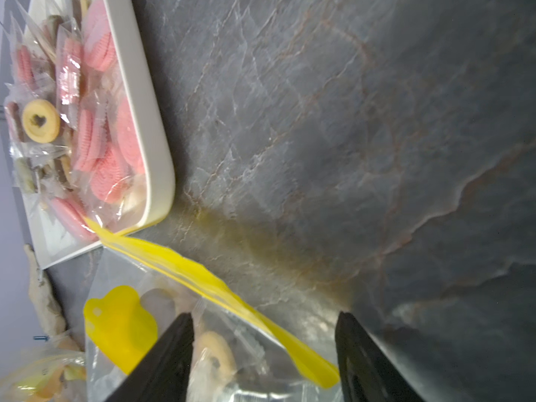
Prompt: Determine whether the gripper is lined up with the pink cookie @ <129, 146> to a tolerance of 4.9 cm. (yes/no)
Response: No

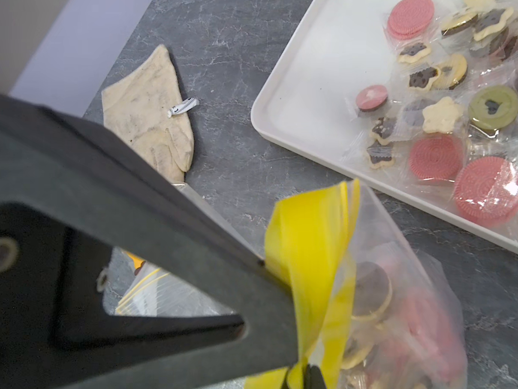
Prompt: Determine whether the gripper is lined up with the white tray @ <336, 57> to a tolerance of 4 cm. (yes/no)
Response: No

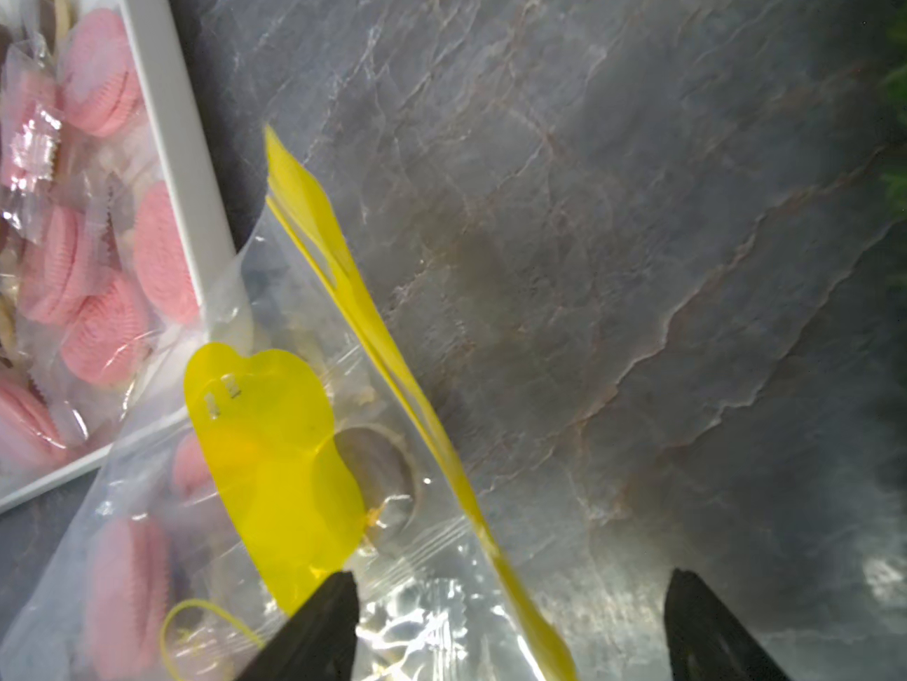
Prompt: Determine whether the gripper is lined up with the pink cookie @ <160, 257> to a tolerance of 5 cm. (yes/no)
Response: No

